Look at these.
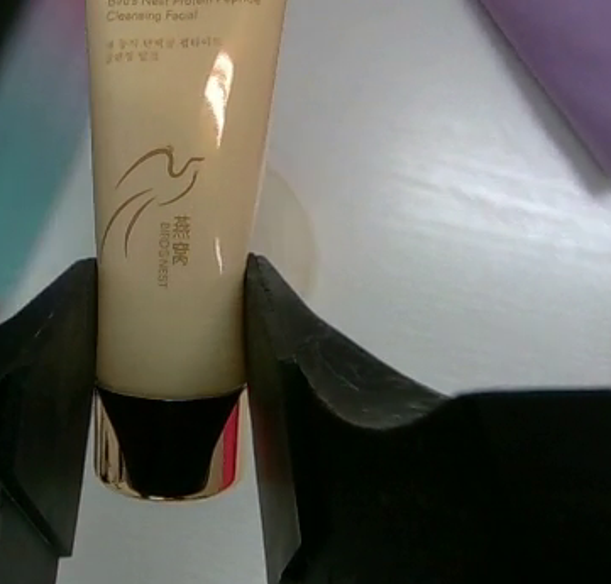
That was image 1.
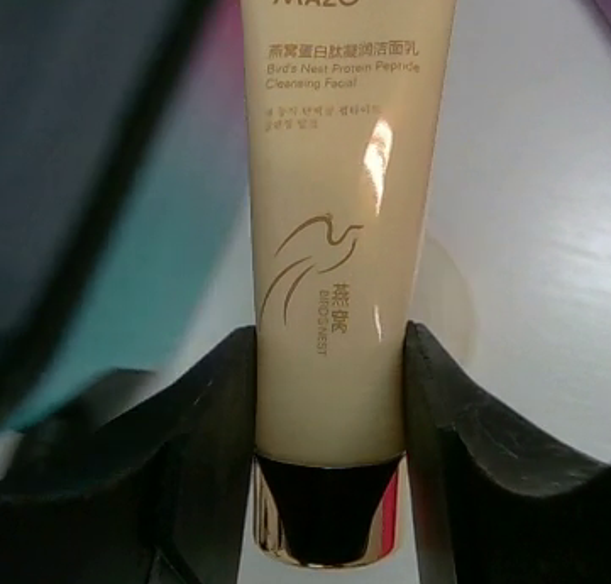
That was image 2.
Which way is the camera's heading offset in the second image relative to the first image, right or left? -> left
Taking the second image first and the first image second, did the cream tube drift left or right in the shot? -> left
